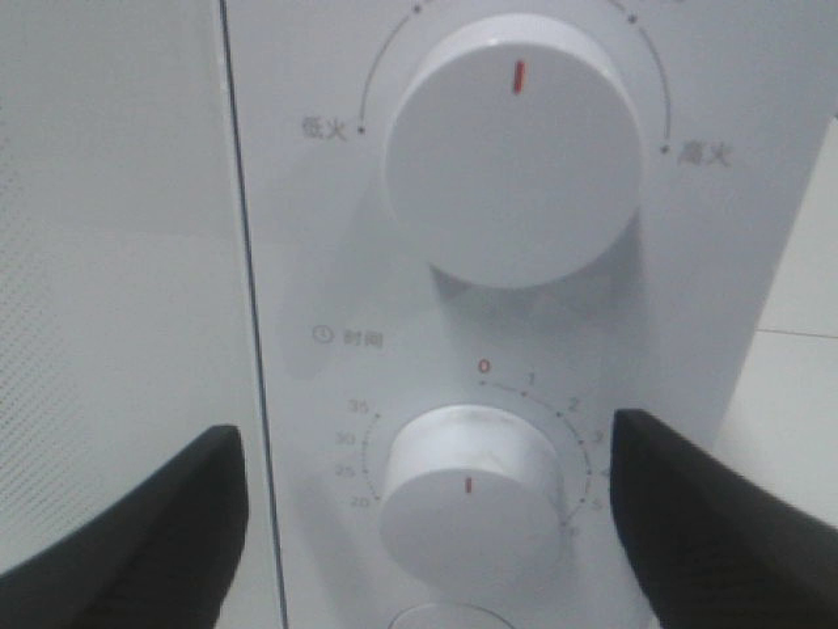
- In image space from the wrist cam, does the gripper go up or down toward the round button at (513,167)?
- Up.
